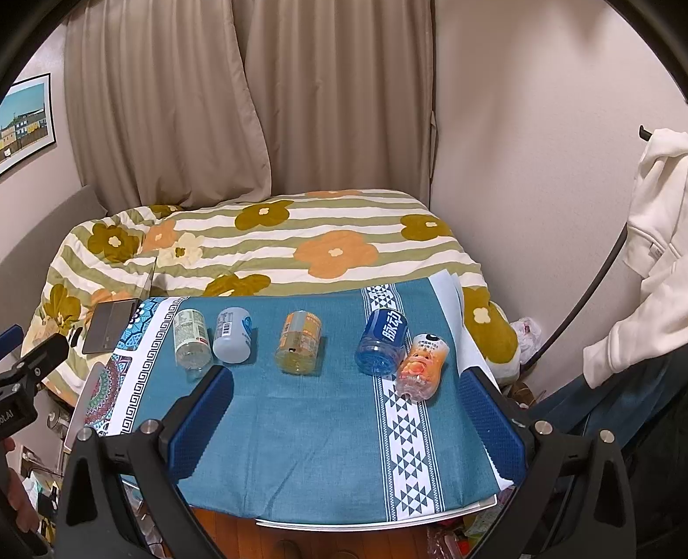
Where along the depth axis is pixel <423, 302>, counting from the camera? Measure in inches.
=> It's about 19.5 in away.
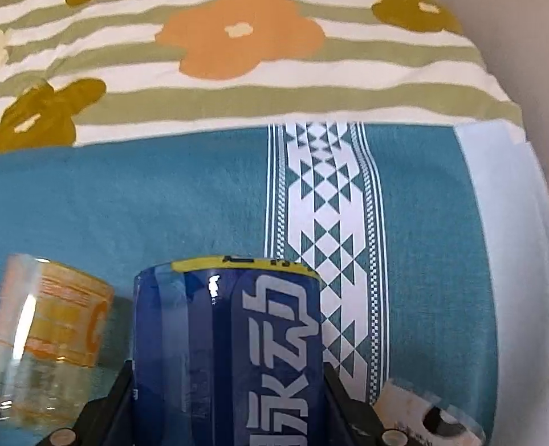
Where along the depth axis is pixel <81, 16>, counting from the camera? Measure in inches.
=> It's about 23.9 in away.
